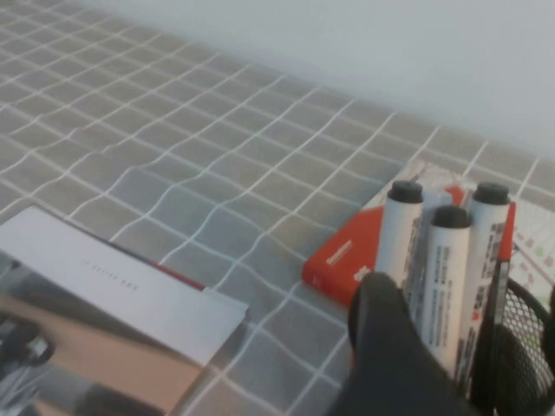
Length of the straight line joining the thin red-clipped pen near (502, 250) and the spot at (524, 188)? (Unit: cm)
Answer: Approx. 25.5 centimetres
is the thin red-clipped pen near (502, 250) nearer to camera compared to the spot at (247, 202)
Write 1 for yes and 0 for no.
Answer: 1
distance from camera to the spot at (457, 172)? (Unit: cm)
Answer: Approx. 47.6 centimetres
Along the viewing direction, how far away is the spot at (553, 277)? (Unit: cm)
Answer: Approx. 11.1 centimetres
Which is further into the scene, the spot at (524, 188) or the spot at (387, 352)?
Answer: The spot at (524, 188)
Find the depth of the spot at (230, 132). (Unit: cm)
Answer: Approx. 51.9 centimetres
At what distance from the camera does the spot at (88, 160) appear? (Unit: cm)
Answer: Approx. 47.5 centimetres
